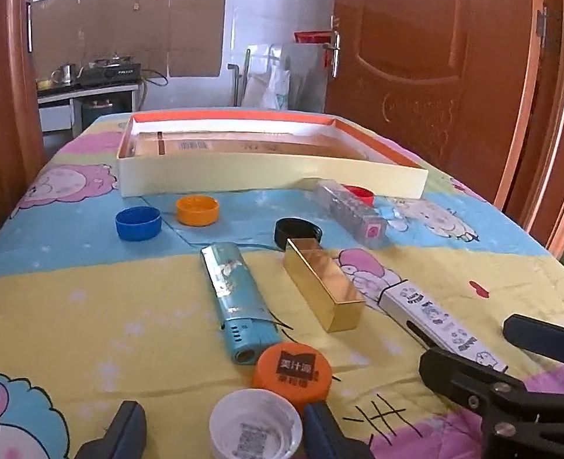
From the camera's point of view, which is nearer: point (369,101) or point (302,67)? Point (369,101) is nearer.
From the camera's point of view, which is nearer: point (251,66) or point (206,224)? Point (206,224) is nearer.
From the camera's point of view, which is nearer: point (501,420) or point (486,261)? Point (501,420) is nearer.
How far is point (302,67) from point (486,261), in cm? I'd say 231.4 centimetres.
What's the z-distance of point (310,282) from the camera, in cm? Point (310,282) sits about 18.0 centimetres away.
